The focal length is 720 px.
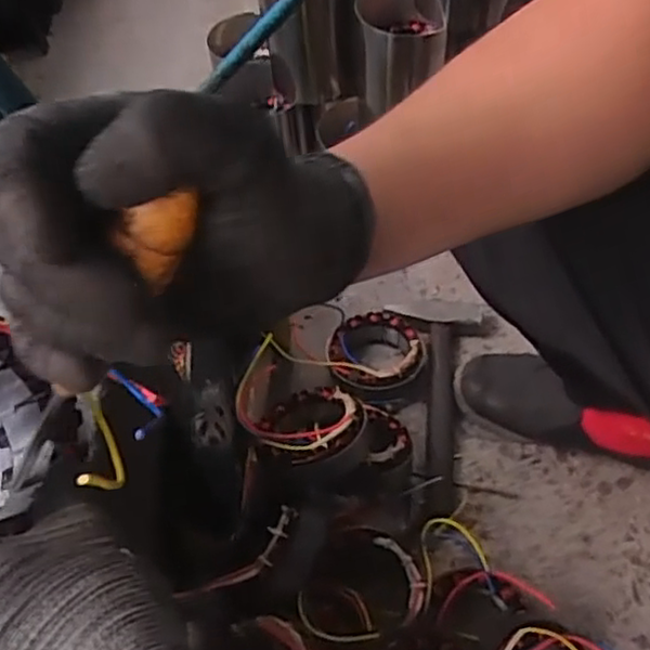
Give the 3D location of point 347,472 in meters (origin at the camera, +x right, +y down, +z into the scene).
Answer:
(0.022, 0.147, 0.712)

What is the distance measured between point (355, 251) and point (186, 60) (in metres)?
1.16

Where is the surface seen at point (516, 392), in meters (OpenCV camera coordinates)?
(0.212, 0.075, 0.801)

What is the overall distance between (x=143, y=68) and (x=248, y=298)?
116.3 centimetres

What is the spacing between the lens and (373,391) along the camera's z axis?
0.83 metres

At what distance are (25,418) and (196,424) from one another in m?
0.25

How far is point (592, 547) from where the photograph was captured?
29.88 inches

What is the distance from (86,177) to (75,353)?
2.62 inches

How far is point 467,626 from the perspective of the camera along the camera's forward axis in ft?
2.39

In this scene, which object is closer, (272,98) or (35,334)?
(35,334)

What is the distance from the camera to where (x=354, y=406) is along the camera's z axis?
70.0 centimetres

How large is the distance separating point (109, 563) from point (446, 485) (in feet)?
1.96

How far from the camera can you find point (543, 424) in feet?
2.57

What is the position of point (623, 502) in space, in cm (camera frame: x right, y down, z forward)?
(32.4, 19.3, 78.3)

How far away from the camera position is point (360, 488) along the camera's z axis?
2.362 ft

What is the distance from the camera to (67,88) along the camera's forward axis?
4.118 feet

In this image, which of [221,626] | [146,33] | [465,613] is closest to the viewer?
[221,626]

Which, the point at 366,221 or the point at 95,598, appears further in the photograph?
the point at 366,221

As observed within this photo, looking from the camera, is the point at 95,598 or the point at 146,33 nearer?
the point at 95,598

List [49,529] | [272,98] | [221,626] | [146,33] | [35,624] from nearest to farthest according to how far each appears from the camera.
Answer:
[35,624], [49,529], [221,626], [272,98], [146,33]

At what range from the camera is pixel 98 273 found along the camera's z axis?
0.759ft

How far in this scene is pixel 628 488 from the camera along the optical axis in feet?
2.60

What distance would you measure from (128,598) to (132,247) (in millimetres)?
119
